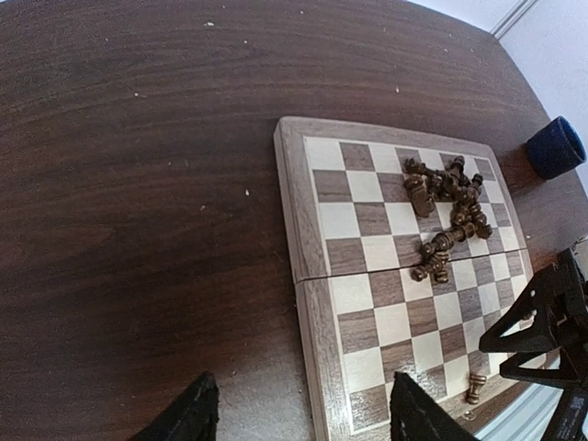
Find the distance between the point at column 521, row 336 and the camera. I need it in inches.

6.8 in

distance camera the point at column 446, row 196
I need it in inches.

10.9 in

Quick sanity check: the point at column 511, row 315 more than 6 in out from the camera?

yep

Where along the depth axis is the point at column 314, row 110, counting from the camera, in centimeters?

30.5 cm

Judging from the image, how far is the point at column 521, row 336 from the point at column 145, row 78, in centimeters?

39.7 cm

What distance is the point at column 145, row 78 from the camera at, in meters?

0.260 m

